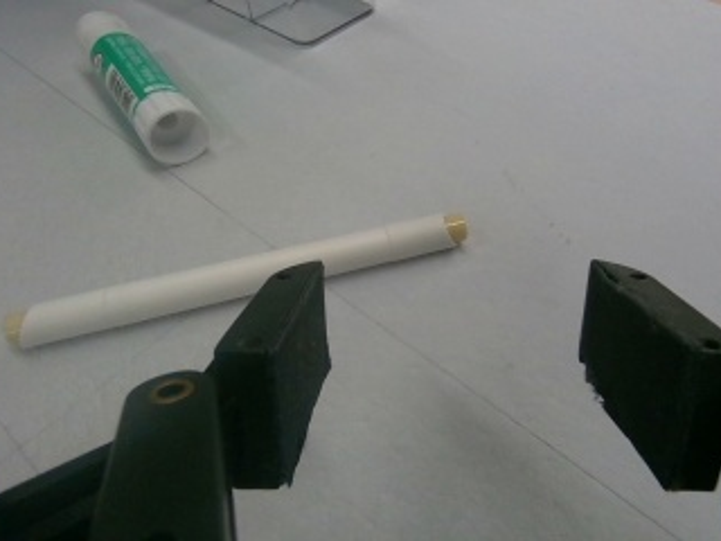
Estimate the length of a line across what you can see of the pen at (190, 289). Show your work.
Real size ~ 14.6 cm
Opposite edges: (7, 332), (468, 224)
Size in pixels = sqrt((468 - 7)**2 + (332 - 224)**2) = 473 px
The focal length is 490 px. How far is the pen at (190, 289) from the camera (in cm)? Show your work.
Distance from the camera = focal length * real size / size in pixels = 490 * 14.6 / 473 = 15.1 cm
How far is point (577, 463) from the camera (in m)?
0.134
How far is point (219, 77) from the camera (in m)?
0.242
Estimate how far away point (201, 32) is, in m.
0.268
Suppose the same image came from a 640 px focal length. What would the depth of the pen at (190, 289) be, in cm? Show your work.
Distance from the camera = focal length * real size / size in pixels = 640 * 14.6 / 473 = 19.8 cm
